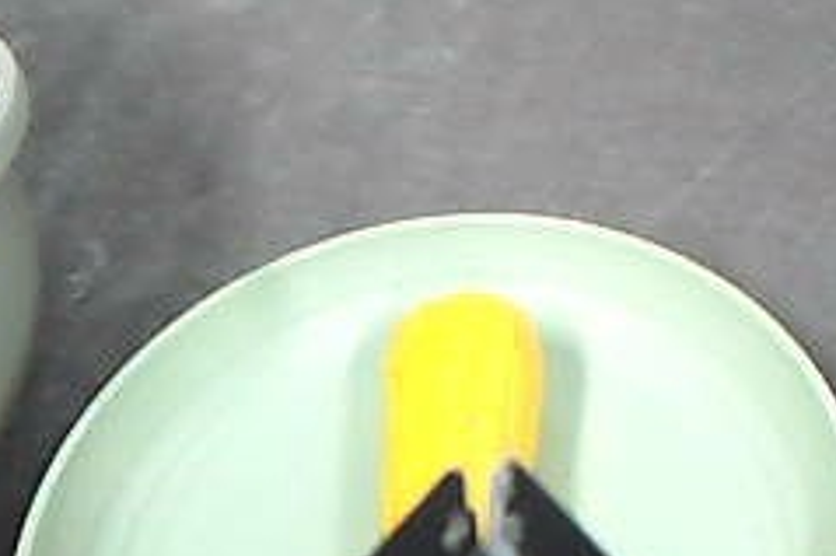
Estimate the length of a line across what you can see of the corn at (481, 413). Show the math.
Real size ≈ 3.7 cm
Edge pixels: (384, 411), (538, 415)
Apparent size = √((538 - 384)² + (415 - 411)²) = 154 px
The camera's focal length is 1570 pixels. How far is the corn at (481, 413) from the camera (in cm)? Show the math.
Depth = focal length × real size / apparent size = 1570 × 3.7 / 154 = 37.7 cm
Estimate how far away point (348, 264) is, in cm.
43.2
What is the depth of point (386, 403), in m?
0.380
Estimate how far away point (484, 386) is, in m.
0.374
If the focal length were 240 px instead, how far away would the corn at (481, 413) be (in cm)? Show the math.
Depth = focal length × real size / apparent size = 240 × 3.7 / 154 = 5.8 cm
